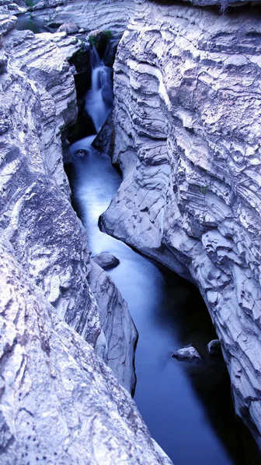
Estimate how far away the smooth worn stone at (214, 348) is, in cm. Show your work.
Edges: (214, 339), (214, 355)
Physical size ≈ 22.8 cm
Apparent size = 355 - 339 = 16 px
Focal length ≈ 460 px
Distance from the camera = focal length × physical size / apparent size = 460 × 22.8 / 16 = 655.5 cm
